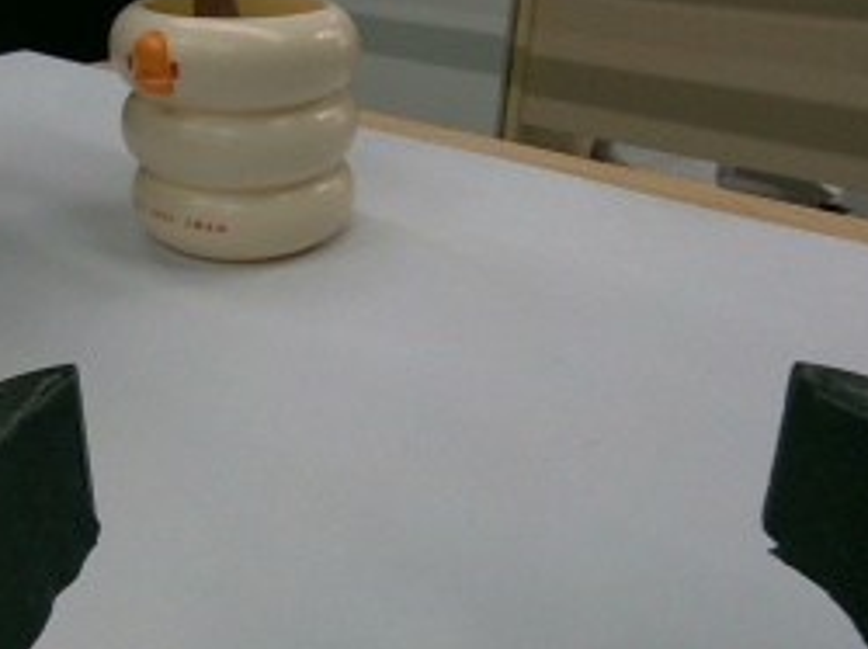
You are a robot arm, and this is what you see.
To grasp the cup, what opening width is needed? roughly 97 millimetres
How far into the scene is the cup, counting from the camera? Maybe 297 millimetres.
